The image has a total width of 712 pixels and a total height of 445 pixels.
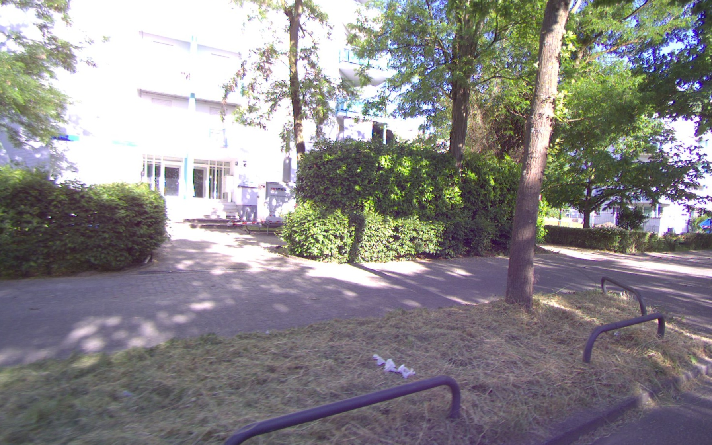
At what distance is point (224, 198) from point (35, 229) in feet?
53.5

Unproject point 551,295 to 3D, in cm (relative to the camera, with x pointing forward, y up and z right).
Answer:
(594, -106, 297)

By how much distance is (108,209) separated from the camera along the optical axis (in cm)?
659

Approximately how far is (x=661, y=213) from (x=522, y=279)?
51868 millimetres

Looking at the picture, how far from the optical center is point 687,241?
69.8 feet

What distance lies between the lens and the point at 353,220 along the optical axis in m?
9.22

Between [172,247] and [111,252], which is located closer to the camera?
[111,252]

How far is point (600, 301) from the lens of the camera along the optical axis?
6067mm

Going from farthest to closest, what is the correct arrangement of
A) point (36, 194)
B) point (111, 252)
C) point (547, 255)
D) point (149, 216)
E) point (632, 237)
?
point (632, 237) → point (547, 255) → point (149, 216) → point (111, 252) → point (36, 194)

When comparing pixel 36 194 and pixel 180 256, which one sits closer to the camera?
pixel 36 194

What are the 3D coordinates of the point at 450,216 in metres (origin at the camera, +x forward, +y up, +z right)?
(11.00, 0.16, 2.66)

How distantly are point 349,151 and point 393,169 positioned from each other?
1254mm

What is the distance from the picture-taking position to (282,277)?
23.6 ft

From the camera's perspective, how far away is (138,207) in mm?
7102

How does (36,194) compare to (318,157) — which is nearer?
(36,194)

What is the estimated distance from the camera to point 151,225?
24.8 ft

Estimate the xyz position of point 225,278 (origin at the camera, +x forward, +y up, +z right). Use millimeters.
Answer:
(6894, -943, -2291)

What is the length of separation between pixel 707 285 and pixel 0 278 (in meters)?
13.5

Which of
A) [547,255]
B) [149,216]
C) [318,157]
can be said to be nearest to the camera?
[149,216]

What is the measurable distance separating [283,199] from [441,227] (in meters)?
7.66

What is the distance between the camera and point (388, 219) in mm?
9806

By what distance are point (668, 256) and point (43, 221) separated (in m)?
18.7

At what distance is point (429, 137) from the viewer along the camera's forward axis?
1431 cm
